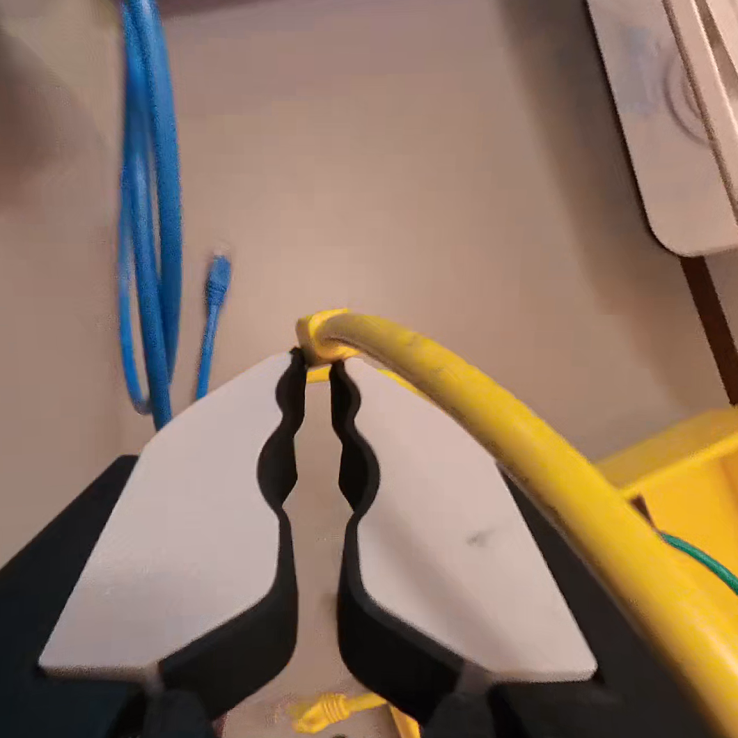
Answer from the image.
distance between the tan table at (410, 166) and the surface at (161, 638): 36.3 centimetres.
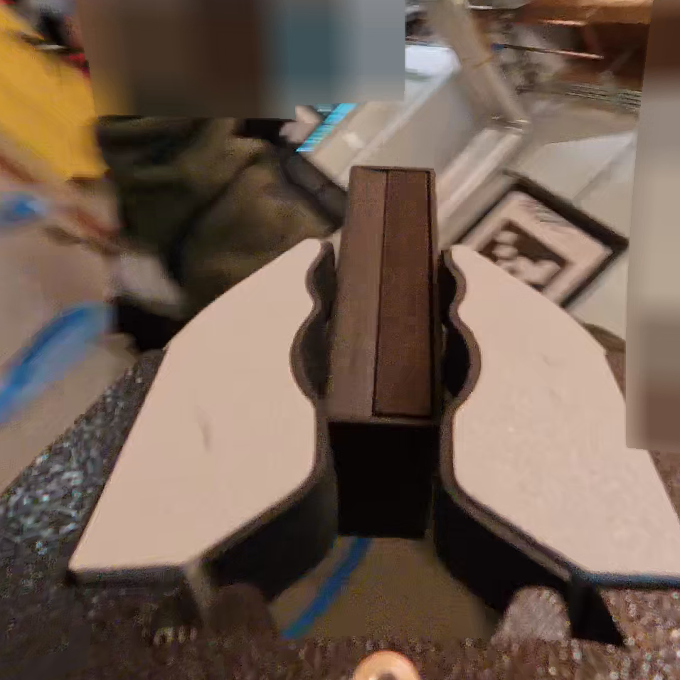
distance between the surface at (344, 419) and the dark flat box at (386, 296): 3.1 centimetres.
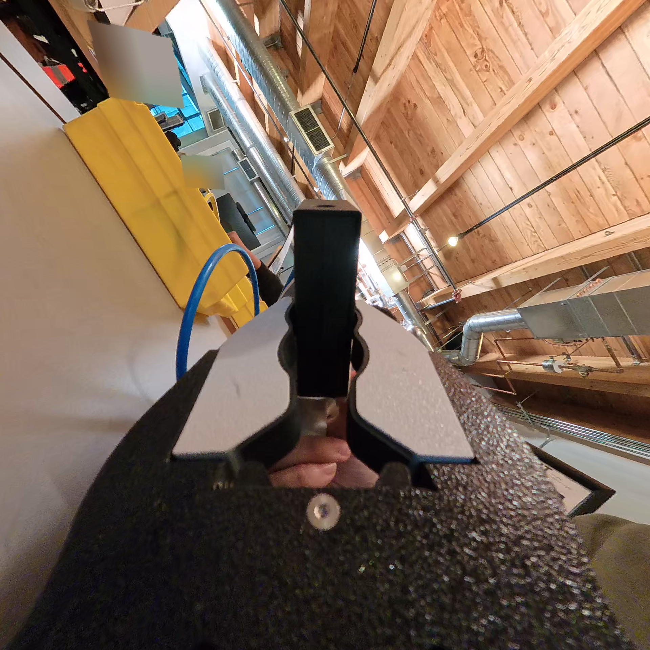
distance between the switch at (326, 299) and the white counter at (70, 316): 13.8 centimetres.
